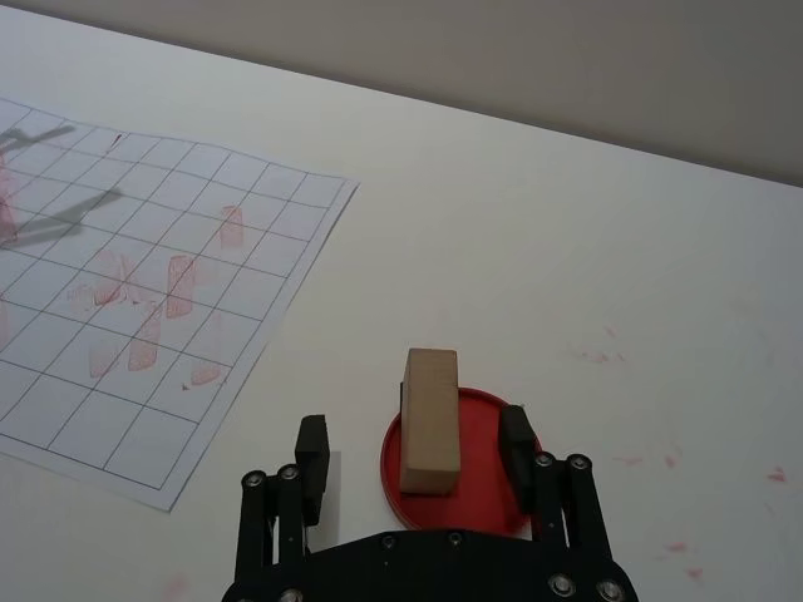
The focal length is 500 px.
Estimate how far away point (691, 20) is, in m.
0.28
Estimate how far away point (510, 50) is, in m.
0.33
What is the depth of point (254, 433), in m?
0.20
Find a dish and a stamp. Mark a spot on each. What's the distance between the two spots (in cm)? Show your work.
Dish: pixel (481, 452), depth ≈ 19.8 cm
Stamp: pixel (430, 420), depth ≈ 17.2 cm
Difference in the image plane ≈ 2.9 cm
Depth difference = 19.8 - 17.2 = 2.6 cm
Total distance = sqrt(difference in the image plane^2 + depth difference^2) = sqrt(2.9^2 + 2.6^2) = 3.9 cm
